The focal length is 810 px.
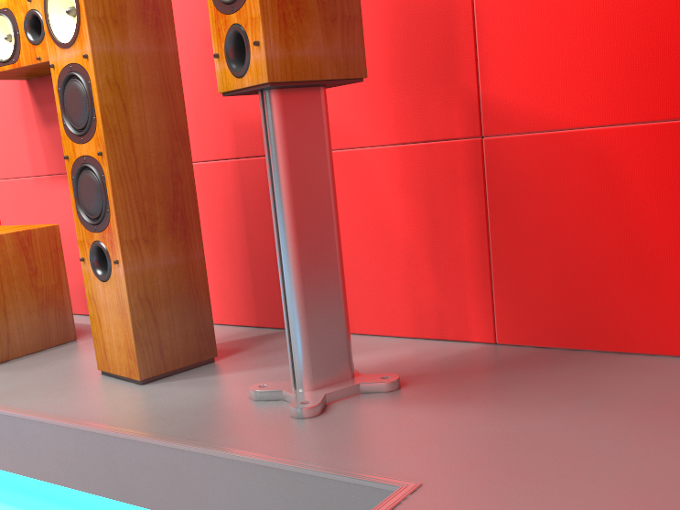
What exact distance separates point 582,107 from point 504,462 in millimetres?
847

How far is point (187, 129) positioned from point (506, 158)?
0.77 m

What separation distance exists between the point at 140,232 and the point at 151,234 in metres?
0.03

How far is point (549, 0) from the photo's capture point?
1759 millimetres

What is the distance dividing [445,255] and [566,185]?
1.16 feet

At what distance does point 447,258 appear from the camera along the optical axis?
201 centimetres

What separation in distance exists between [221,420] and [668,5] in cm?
122

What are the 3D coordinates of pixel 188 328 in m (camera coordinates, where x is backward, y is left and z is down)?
(-2.01, 0.37, 0.18)

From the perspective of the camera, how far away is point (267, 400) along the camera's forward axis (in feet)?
5.62

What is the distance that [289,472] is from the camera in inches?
53.2

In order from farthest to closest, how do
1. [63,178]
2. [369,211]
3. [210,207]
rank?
[63,178] → [210,207] → [369,211]

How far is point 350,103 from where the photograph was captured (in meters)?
2.10

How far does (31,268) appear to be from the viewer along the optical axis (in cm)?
237

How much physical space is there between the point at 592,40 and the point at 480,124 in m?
0.31

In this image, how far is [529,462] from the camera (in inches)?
49.9

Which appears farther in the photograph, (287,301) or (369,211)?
(369,211)

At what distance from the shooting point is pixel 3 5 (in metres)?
2.47

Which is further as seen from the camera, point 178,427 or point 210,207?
point 210,207

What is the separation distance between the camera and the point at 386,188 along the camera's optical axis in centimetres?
208

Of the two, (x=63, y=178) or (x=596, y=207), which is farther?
(x=63, y=178)

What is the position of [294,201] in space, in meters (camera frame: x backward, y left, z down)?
(-1.63, 0.09, -0.11)

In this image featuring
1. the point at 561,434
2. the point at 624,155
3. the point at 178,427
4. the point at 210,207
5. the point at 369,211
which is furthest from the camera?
the point at 210,207

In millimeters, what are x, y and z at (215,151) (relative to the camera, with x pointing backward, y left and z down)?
(-2393, 364, -302)
